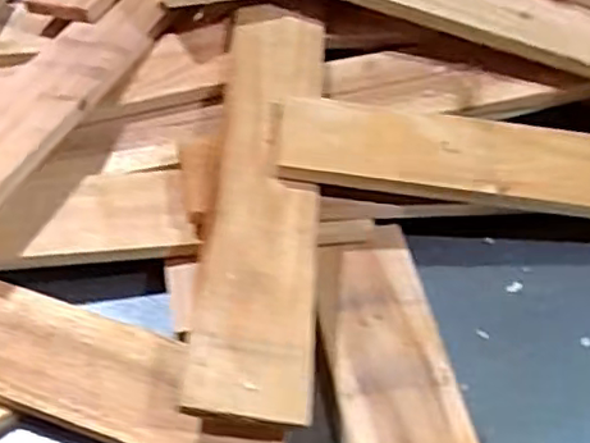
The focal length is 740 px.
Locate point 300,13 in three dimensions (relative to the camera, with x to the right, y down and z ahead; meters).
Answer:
(0.005, -0.188, 0.669)

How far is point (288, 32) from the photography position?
26.01 inches

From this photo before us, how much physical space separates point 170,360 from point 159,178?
165 millimetres

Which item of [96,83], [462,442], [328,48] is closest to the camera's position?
[462,442]

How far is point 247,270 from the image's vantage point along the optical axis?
0.50m

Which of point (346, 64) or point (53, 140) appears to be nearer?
point (53, 140)

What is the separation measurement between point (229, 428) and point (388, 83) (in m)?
0.34

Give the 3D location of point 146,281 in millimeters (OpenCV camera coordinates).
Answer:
(-116, 47, 576)

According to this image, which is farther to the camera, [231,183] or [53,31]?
[53,31]

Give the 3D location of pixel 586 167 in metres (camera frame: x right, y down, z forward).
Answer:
(0.226, -0.042, 0.584)

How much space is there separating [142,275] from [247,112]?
0.16 metres

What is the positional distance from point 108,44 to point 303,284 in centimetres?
31.6

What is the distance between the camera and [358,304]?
0.55m

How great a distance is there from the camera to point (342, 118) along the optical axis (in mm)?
585

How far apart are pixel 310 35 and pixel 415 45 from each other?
95 mm

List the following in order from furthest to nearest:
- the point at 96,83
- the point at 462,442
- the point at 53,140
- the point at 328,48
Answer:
the point at 328,48 > the point at 96,83 > the point at 53,140 > the point at 462,442

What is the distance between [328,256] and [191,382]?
0.17 meters

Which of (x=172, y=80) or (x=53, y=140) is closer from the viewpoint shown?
(x=53, y=140)

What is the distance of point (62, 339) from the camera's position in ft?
1.67

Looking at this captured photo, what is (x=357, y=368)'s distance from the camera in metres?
0.51

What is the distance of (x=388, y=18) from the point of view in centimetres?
65.9

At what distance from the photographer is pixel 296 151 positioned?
0.56m

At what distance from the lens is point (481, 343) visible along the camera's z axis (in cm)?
54.4
